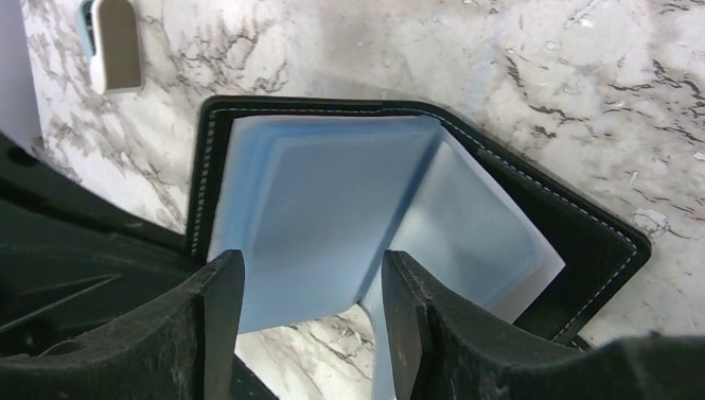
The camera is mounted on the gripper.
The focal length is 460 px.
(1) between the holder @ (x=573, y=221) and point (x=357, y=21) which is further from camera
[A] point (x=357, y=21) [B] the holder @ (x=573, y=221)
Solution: [A] point (x=357, y=21)
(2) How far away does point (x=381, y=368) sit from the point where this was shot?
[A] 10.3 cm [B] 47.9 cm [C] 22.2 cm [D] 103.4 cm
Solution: [C] 22.2 cm
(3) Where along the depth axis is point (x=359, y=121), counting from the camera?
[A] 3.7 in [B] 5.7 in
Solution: [B] 5.7 in
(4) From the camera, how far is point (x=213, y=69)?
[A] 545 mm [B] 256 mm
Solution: [B] 256 mm
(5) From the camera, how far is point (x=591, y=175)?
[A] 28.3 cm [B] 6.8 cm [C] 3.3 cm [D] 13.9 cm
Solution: [D] 13.9 cm
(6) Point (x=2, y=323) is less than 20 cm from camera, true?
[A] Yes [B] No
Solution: [A] Yes
